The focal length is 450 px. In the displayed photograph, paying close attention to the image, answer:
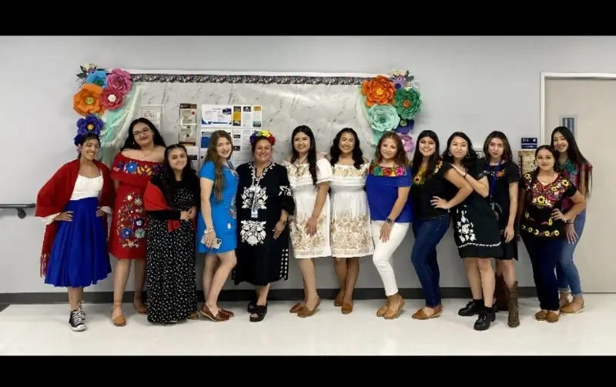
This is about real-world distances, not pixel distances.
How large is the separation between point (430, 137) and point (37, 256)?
3217mm

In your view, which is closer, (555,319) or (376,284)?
(555,319)

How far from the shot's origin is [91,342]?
280cm

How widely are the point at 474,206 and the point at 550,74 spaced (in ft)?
5.04

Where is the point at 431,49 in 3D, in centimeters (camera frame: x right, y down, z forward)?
(102, -119, 370)

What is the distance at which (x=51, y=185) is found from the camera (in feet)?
10.0

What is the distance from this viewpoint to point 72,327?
3.04m

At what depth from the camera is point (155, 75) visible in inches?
141

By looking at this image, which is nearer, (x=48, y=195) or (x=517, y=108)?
(x=48, y=195)

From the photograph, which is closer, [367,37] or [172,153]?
[172,153]

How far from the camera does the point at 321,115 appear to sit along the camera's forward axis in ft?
12.0

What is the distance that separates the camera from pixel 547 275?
3.12 metres

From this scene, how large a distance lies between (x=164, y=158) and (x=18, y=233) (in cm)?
152

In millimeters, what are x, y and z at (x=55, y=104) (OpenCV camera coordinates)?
(-1997, -707, 3541)

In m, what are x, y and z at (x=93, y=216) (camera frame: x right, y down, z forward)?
(-1.51, 0.16, 3.15)

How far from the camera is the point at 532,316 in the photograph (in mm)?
3305

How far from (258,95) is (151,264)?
1.56 m

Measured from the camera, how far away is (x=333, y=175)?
333 centimetres

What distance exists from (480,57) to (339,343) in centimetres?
259

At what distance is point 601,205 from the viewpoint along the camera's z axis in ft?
12.6

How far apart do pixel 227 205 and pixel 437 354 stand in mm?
1667
